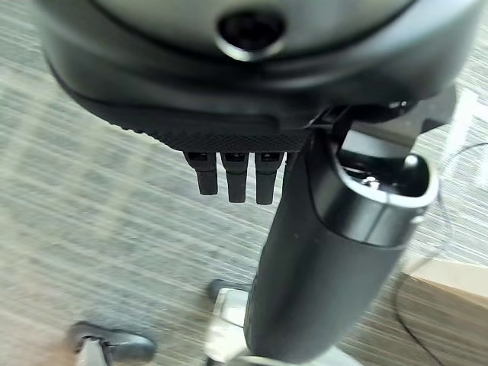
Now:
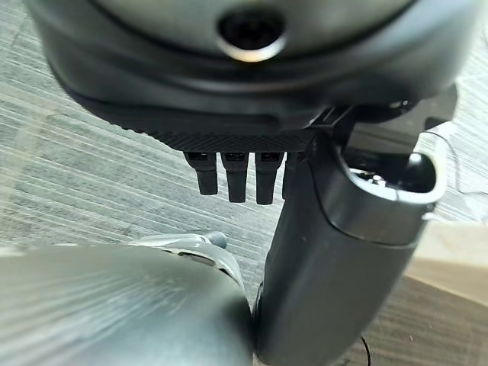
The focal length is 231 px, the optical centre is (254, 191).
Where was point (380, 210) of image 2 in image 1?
moved
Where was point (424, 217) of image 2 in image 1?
on the gripper
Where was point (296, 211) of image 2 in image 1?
on the gripper
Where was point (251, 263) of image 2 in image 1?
hidden
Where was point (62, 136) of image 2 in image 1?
[162, 163]
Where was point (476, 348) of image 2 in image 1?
out of view
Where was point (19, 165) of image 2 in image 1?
[126, 189]
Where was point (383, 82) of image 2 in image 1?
on the gripper
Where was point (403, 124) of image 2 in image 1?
on the gripper
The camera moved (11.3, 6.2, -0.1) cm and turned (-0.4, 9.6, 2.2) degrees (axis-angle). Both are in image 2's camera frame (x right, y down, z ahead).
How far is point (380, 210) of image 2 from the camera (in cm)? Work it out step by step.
Same point in image 1: it moved, so can't triangulate
Depth by eye ≈ 6.2 cm
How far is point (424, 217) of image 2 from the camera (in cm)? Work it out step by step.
Same point in image 1: it moves with the camera, so can't triangulate
Depth by eye ≈ 6.4 cm
